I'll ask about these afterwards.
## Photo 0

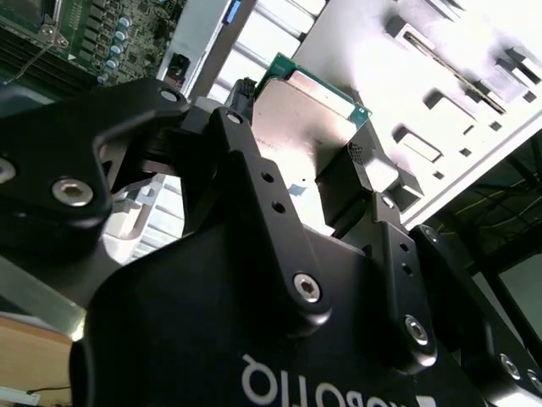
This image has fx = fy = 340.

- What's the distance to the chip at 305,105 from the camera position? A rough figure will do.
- 15 centimeters
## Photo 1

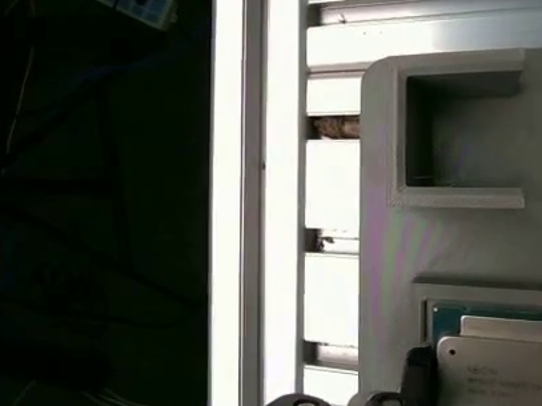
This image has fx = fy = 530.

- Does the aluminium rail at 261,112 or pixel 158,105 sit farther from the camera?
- pixel 158,105
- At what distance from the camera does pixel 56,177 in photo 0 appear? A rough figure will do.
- 6 centimeters
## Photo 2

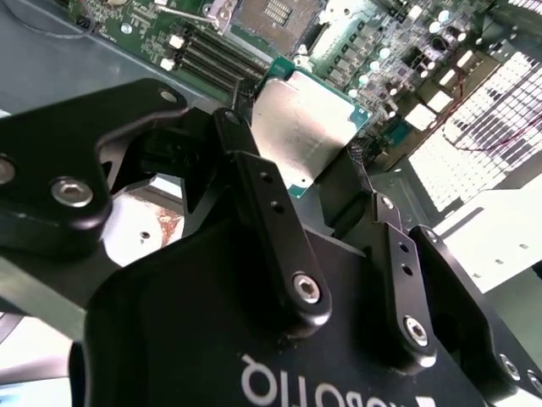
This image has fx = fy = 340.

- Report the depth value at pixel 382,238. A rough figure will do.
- 10 centimeters
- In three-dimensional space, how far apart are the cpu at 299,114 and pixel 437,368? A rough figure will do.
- 10 centimeters
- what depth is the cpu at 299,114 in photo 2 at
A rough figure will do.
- 14 centimeters
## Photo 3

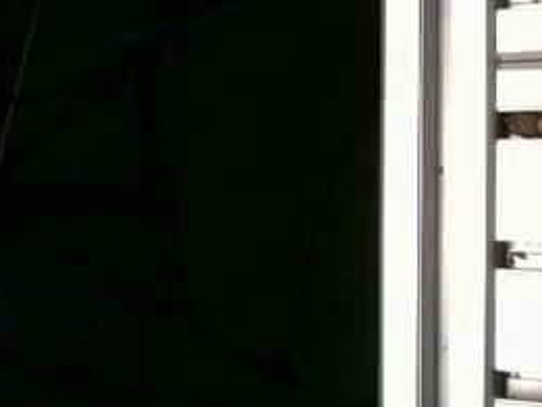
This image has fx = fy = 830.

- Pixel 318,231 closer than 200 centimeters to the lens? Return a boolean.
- true
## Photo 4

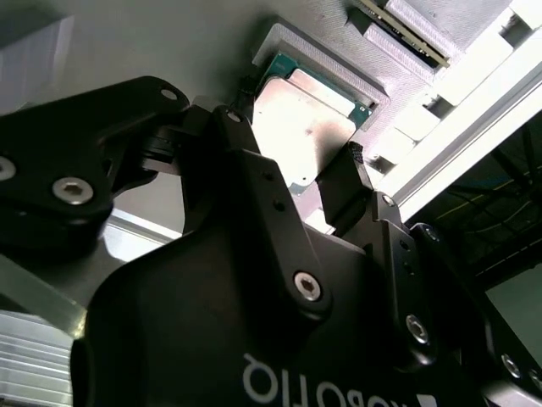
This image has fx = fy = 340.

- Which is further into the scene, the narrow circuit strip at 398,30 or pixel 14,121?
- the narrow circuit strip at 398,30
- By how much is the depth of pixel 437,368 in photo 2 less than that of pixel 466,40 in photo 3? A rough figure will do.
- 12 centimeters
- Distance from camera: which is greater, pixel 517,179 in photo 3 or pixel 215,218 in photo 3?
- pixel 215,218 in photo 3
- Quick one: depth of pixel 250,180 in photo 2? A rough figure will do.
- 9 centimeters
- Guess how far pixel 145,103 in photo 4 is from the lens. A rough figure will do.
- 10 centimeters
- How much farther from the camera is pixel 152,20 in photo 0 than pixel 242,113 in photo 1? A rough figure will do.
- 15 centimeters
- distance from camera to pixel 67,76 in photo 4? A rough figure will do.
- 15 centimeters
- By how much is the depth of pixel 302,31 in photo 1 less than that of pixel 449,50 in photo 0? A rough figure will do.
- 18 centimeters
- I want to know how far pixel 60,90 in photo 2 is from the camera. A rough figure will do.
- 30 centimeters
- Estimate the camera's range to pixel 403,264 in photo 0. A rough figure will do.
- 10 centimeters
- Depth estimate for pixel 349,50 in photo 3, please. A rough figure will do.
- 96 centimeters
